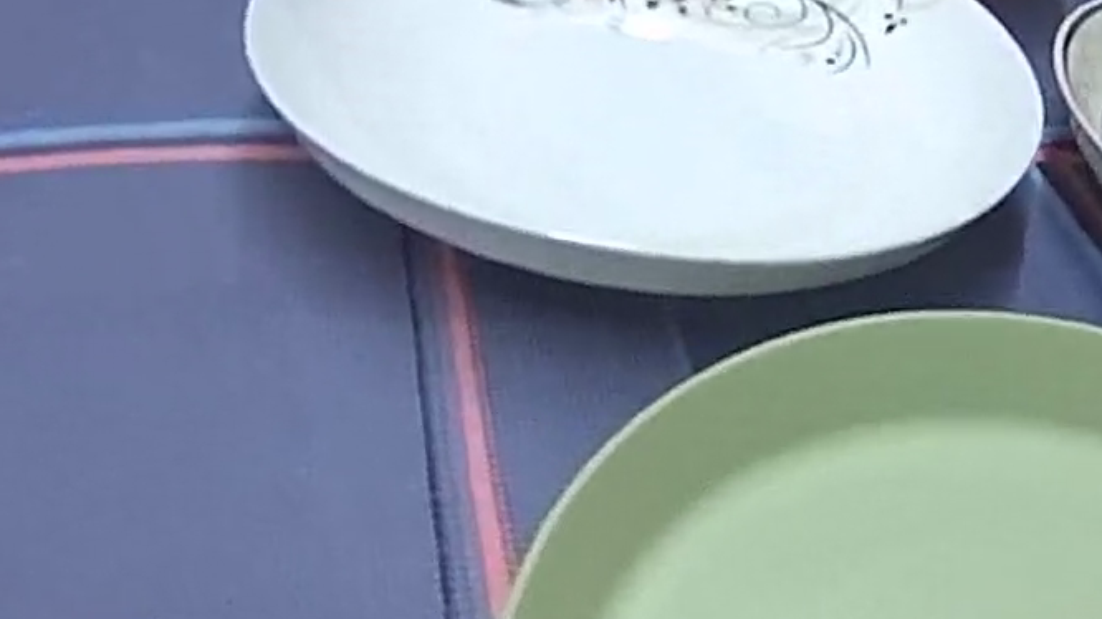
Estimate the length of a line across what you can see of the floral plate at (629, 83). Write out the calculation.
Real size ≈ 17.0 cm
Edge pixels: (245, 23), (1037, 147)
Size in pixels = √((1037 − 245)² + (147 − 23)²) = 802 px
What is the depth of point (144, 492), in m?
0.188
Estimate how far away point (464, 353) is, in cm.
22.1
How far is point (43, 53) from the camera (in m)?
0.285
